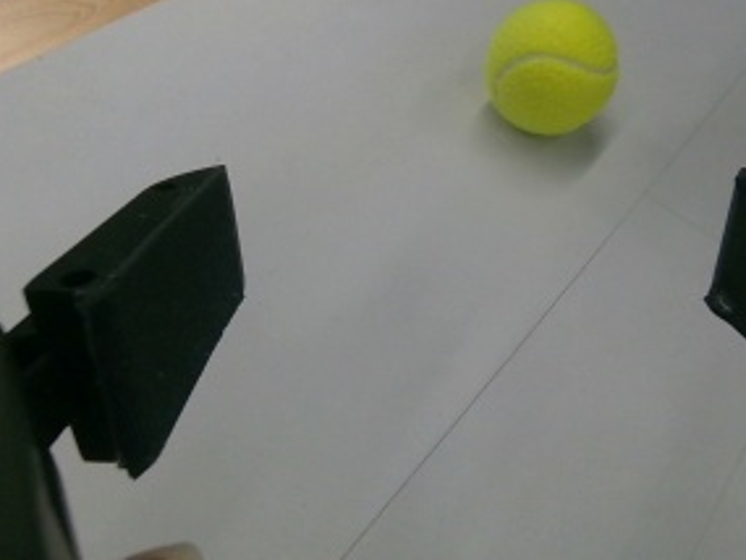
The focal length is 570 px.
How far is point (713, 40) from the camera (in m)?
0.38
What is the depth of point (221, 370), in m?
0.21
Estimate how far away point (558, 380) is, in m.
0.23
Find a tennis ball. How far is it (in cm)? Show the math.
Pixel: (550, 66)
Edge pixels: (485, 66), (616, 66)
Span in pixels = 616 - 485 = 131 px
Real span ≈ 6.2 cm
Distance = focal length × real span / span in pixels = 570 × 6.2 / 131 = 27.0 cm
